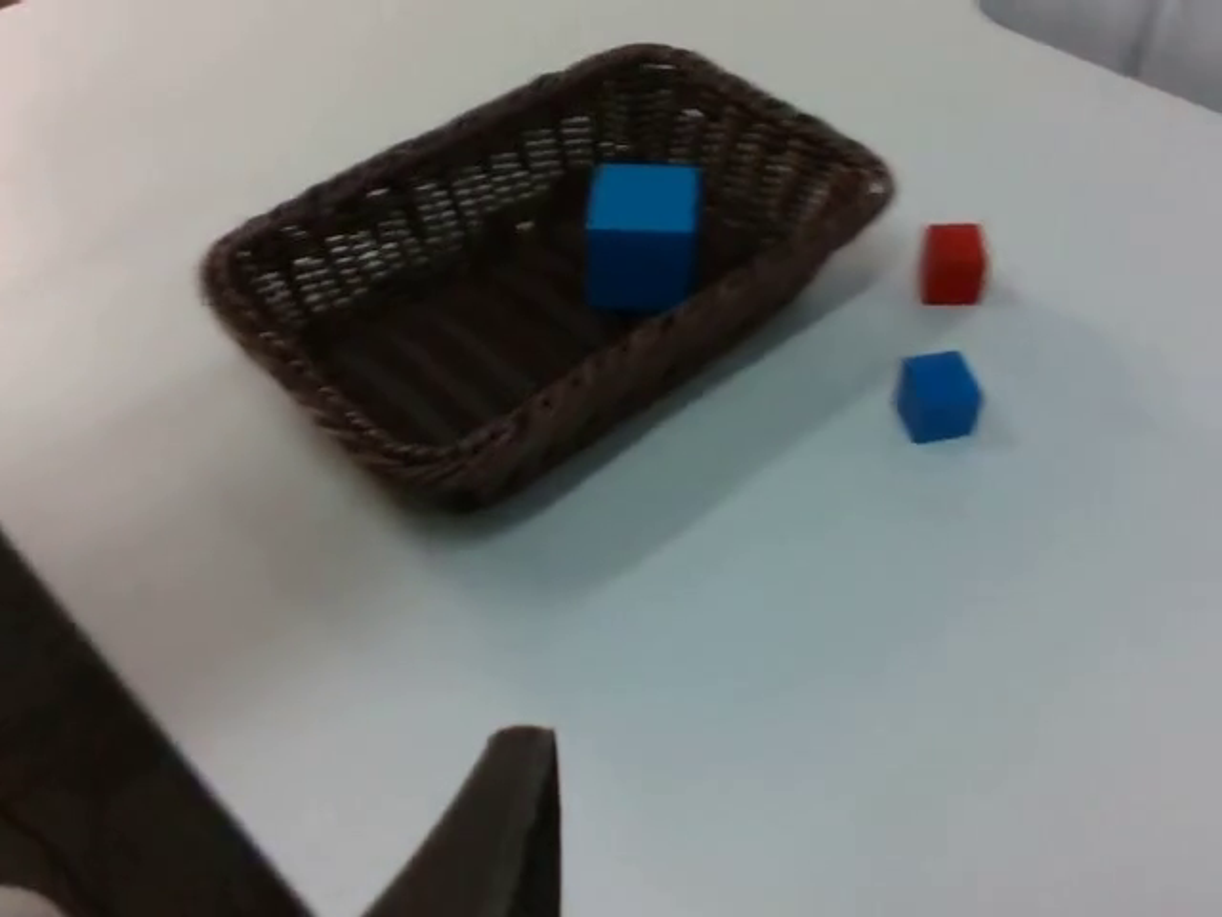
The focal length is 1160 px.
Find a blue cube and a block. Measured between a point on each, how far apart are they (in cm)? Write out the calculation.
Blue cube: pixel (642, 214), depth: about 54.3 cm
Block: pixel (957, 256), depth: about 57.6 cm
Gap in the image plane: about 15.6 cm
Depth gap = 57.6 - 54.3 = 3.3 cm
Distance = sqrt(gap in the image plane^2 + depth gap^2) = sqrt(15.6^2 + 3.3^2) = 15.9 cm
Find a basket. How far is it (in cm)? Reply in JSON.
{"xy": [405, 295], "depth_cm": 59.5}
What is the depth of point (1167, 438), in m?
0.530
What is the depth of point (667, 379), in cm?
53.3
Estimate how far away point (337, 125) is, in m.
0.721
